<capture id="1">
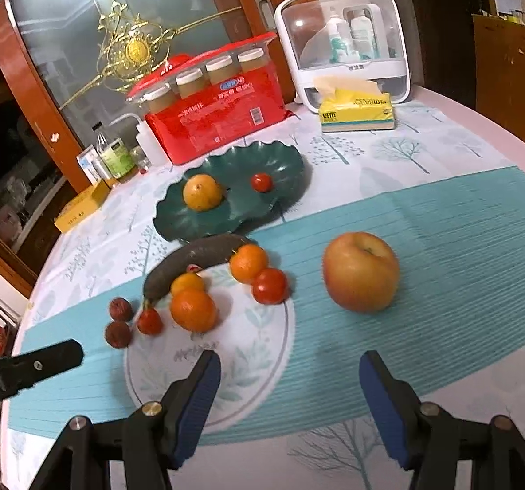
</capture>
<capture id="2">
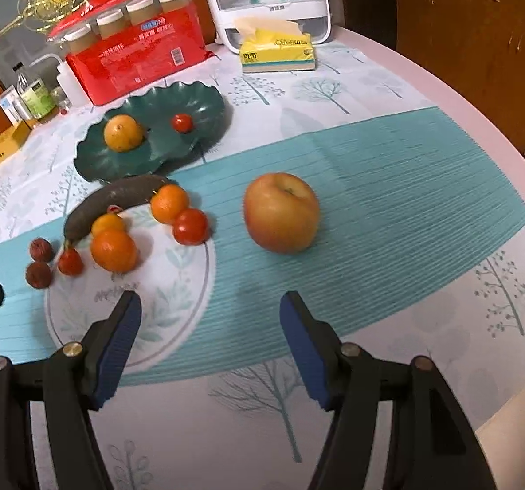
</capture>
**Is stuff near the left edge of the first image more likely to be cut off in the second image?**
yes

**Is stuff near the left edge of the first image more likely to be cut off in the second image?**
yes

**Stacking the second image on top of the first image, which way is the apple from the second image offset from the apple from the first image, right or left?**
left

